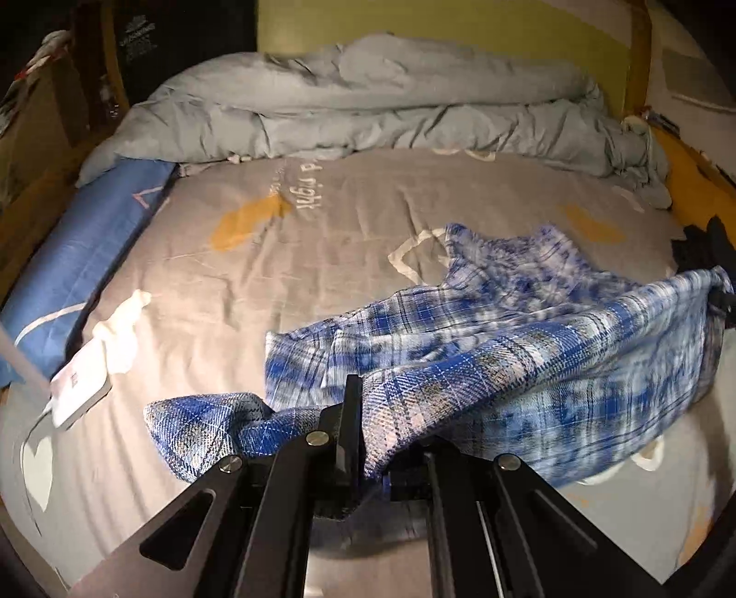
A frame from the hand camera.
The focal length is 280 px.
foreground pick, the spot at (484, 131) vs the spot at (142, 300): The spot at (142, 300)
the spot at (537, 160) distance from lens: 19 in
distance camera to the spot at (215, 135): 19 in
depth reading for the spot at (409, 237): 14 in
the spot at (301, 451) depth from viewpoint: 3 in
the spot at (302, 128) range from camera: 19 in
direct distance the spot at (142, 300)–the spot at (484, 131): 27 in
